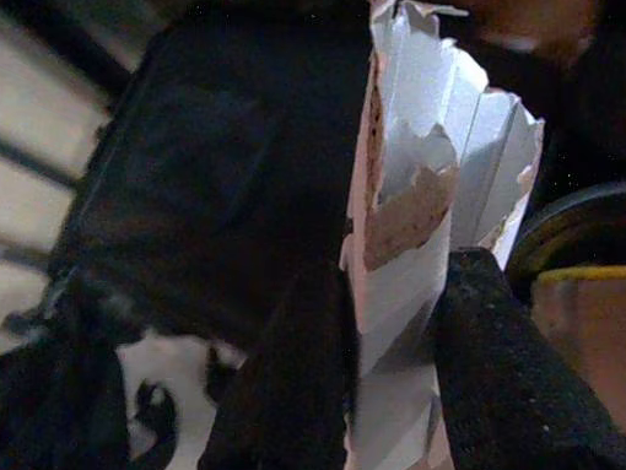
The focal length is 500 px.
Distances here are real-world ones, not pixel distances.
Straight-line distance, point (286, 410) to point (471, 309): 3 centimeters.
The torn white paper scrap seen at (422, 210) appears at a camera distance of 7 centimeters.
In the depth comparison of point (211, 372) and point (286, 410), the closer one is point (286, 410).
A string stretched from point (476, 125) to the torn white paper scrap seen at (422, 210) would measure 4 centimeters.
